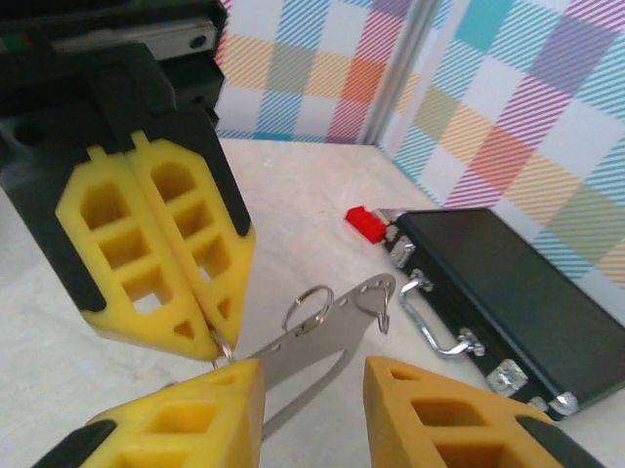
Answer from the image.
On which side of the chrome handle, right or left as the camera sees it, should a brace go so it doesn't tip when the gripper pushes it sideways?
right
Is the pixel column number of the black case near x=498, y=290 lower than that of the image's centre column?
no
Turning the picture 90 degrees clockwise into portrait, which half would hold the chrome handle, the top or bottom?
bottom
